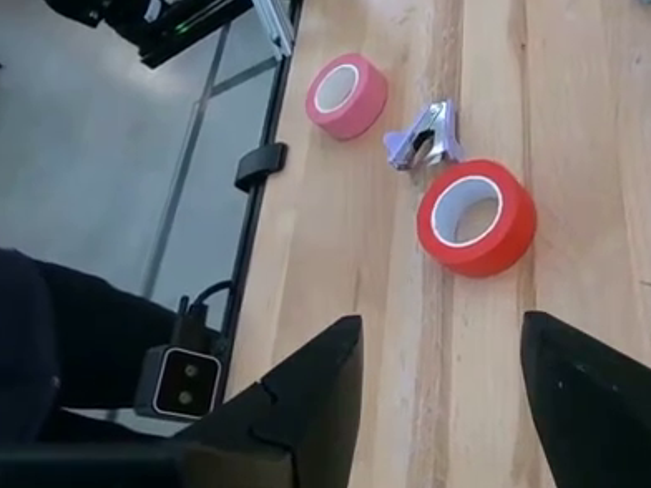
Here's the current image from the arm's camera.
> If the red roll located at 474,181 and the pink roll located at 347,88 were packed in a box in reverse order from how the photo shows them, which side would the red roll located at 474,181 be on, left or right?
left
> If the arm on the image's left takes whichever of the two is further left, which does it take, the pink roll located at 347,88 or the red roll located at 474,181?
the pink roll
